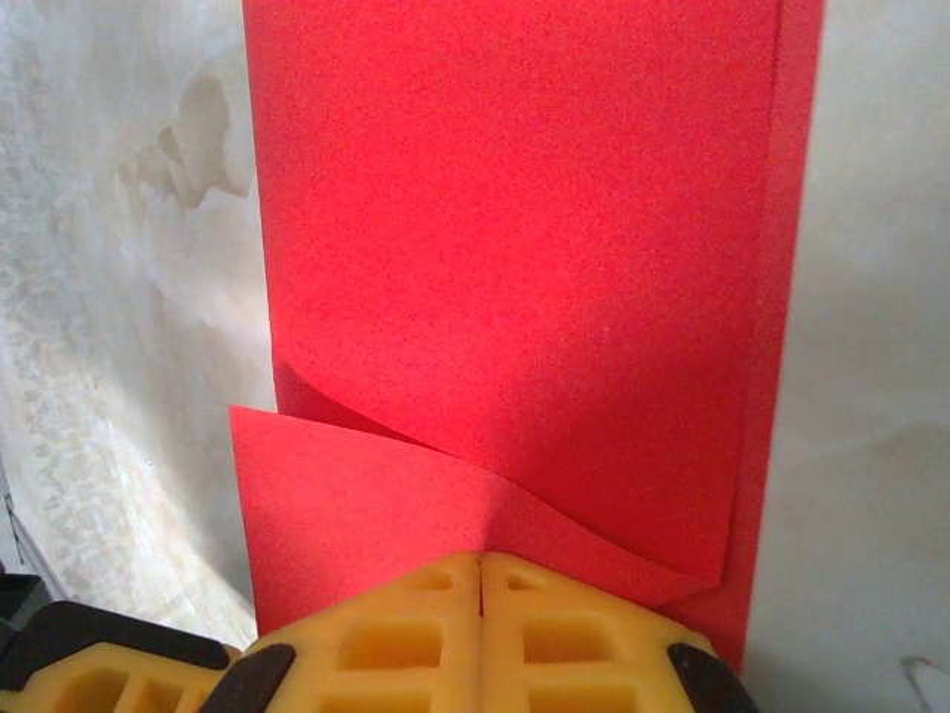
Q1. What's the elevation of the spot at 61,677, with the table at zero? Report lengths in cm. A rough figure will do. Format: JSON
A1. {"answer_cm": 5}

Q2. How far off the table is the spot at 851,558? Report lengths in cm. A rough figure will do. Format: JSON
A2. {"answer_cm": 0}

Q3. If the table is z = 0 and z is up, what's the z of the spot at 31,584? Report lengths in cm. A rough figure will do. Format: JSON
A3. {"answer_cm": 5}

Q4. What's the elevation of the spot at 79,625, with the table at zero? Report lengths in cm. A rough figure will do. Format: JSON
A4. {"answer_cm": 4}

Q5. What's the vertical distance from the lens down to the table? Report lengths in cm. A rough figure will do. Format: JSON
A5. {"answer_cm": 6}

